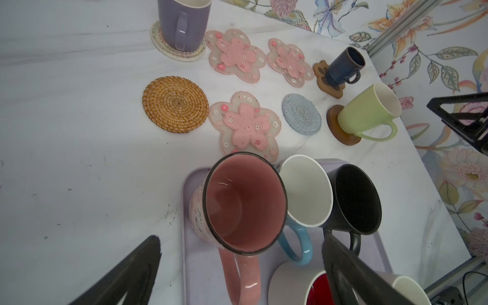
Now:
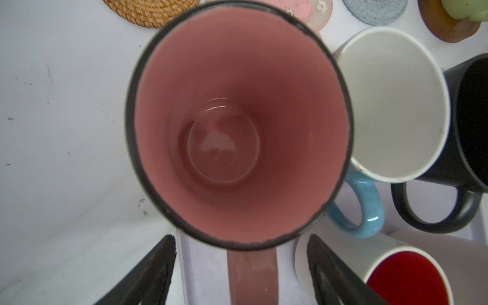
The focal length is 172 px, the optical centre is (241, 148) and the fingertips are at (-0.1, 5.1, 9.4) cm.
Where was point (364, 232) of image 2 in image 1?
[303, 261]
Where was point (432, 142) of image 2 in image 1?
[327, 206]
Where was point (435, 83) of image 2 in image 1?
[324, 178]
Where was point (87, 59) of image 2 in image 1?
[132, 150]
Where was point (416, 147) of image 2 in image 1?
[322, 209]
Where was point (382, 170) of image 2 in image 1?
[307, 221]
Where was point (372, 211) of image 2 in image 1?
[306, 246]
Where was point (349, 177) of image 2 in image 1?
[293, 226]
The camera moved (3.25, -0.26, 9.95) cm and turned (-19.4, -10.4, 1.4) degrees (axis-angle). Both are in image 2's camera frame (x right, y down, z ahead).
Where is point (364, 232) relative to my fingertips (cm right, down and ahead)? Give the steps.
In image 1: (303, 261)
Lens distortion: small, but non-square pixels can throw off triangulation
Estimated depth ≈ 11.1 cm
Right of the camera ≈ 8.0 cm
Down from the camera ≈ 5.1 cm
From the fingertips = (right, down, depth) - fingertips = (8.0, 5.1, 11.1) - (-0.1, 5.1, 9.4) = (8.1, 0.0, 1.7) cm
Between the fingers? no
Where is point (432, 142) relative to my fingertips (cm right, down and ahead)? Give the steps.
In image 1: (327, 206)
Lens distortion: small
With the camera's turn undone = (327, 206) rotated by (19.4, 10.4, -1.4) degrees = (365, 146)
Disparity in x = 365 - 432 = -67 px
Pixels from centre = 365 - 241 = 124 px
Depth = (focal length × move right - pixels from centre × move ahead) / disparity = (172 × 3.25 - 124 × 9.95) / (-67) = (559 - 1233.8) / (-67) = -674.8 / (-67) = 10.1 cm
Right of the camera = (x - centre x) × depth / focal length = (432 - 241) × 10.1 / 172 = 11.2 cm
Down from the camera = (y - centre y) × depth / focal length = (142 - 148) × 10.1 / 172 = -0.4 cm
From the fingertips = (right, down, depth) - fingertips = (11.2, -0.4, 10.1) - (-0.1, 5.1, 9.4) = (11.3, -5.5, 0.7) cm
Between the fingers? no
